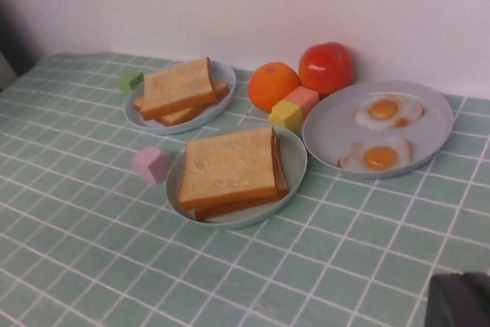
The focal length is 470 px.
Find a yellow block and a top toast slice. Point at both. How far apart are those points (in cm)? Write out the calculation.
Yellow block: at (286, 116), depth ≈ 63.1 cm
Top toast slice: at (177, 86), depth ≈ 72.7 cm
Difference in the image plane ≈ 17.6 cm
Depth difference = 72.7 - 63.1 = 9.6 cm
Distance = √(difference in the image plane² + depth difference²) = √(17.6² + 9.6²) = 20.0 cm
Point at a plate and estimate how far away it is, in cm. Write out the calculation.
Position in the image: (332, 131)
Edges: (303, 134), (452, 125)
Size in pixels = √((452 - 303)² + (134 - 125)²) = 149 px
Actual size ≈ 18.5 cm
Distance from the camera = focal length · actual size / size in pixels = 470 · 18.5 / 149 = 58.4 cm
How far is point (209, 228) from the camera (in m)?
0.566
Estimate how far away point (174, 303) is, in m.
0.501
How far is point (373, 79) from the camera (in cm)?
68.6
